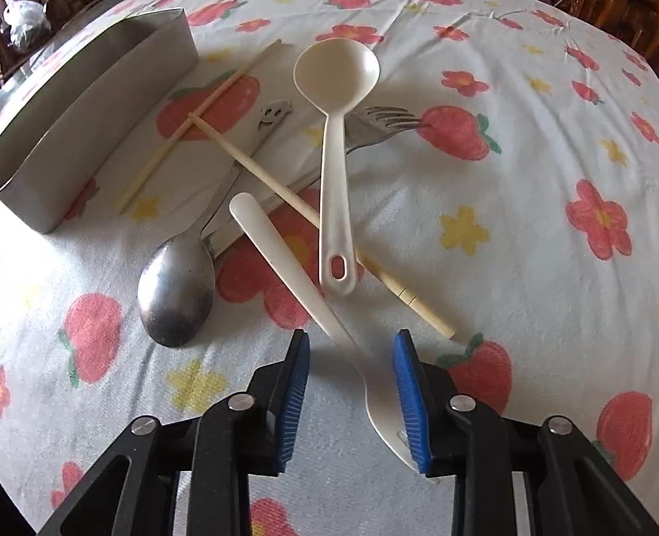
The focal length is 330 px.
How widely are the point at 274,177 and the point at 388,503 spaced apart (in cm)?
16.1

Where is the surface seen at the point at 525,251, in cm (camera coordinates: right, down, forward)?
(9.6, -0.8, 14.1)

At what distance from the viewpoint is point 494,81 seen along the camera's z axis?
0.201m

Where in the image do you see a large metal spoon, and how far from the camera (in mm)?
[178,290], 131 mm

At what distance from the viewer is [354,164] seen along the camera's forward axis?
0.551 ft

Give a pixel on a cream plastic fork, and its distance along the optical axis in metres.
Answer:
(298, 284), 0.133 metres

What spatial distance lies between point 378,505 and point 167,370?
0.105m

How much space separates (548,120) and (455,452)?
0.753ft

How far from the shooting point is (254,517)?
10.1 cm

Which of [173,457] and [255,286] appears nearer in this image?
[173,457]

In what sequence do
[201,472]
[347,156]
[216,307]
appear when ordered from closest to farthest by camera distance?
[201,472]
[216,307]
[347,156]

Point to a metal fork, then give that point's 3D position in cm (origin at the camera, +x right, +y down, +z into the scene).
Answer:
[385,122], at (3.1, -8.2, 17.1)

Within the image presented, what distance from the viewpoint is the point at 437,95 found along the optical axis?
0.192 m

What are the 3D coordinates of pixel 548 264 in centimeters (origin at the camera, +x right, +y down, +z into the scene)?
(10.8, -0.1, 13.7)

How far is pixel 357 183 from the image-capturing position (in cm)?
16.2

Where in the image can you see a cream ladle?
(335, 114)

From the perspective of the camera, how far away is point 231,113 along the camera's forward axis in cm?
19.5

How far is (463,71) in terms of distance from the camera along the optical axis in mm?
206

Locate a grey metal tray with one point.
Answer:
(87, 77)

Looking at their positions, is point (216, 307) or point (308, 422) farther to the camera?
point (216, 307)

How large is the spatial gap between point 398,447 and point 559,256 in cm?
12.1

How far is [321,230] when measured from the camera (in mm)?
135
